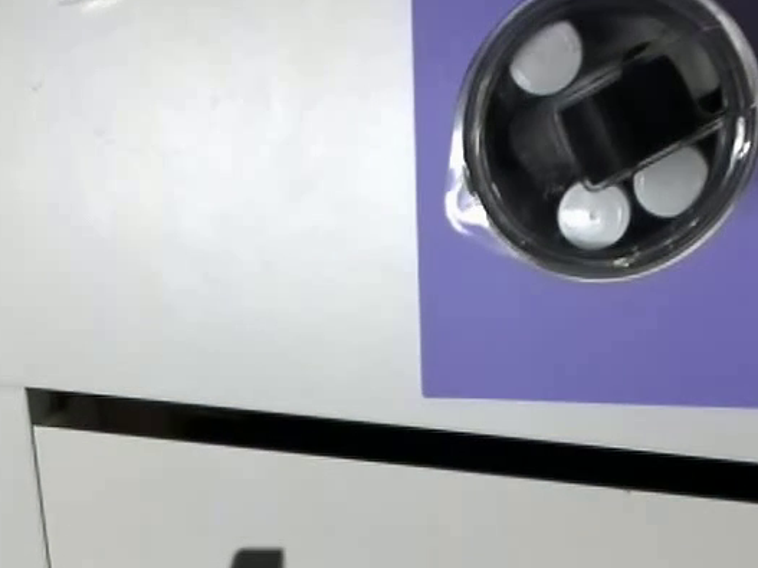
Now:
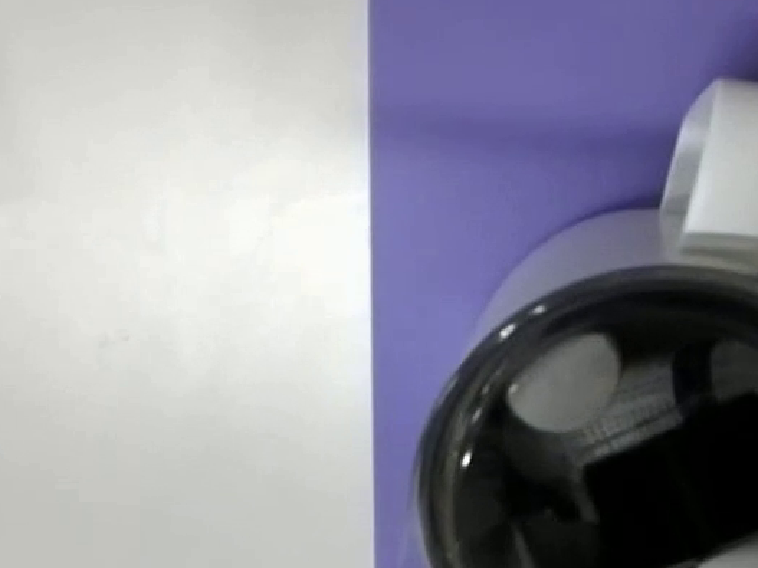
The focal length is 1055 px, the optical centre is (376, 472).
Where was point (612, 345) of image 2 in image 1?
[575, 30]
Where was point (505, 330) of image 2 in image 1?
[508, 20]
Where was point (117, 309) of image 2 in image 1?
[225, 73]
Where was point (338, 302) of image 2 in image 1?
[389, 58]
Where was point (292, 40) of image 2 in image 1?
out of view
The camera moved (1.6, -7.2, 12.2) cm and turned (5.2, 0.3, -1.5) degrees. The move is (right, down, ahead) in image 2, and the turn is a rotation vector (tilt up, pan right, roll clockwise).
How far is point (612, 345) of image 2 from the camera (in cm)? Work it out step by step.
Match in image 1: (575, 30)
Lens distortion: small
With the camera's turn undone = (575, 30) rotated by (-5.2, -0.3, 1.5) degrees = (573, 144)
Parallax in y = 144 - 345 = -201 px
Pixels from centre = 144 - 472 = -328 px
Depth = (focal length * move down - pixels from centre * move ahead) / parallax = (1055 * (-7.2) - (-328) * 12.2) / (-201) = (-7596 - (-4001.6)) / (-201) = -3594.4 / (-201) = 17.9 cm
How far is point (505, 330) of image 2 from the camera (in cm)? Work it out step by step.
Match in image 1: (508, 20)
Lens distortion: small
With the camera's turn undone = (508, 20) rotated by (-5.2, -0.3, 1.5) degrees = (508, 133)
Parallax in y = 133 - 330 = -197 px
Pixels from centre = 133 - 472 = -339 px
Depth = (focal length * move down - pixels from centre * move ahead) / parallax = (1055 * (-7.2) - (-339) * 12.2) / (-197) = (-7596 - (-4135.8)) / (-197) = -3460.2 / (-197) = 17.6 cm
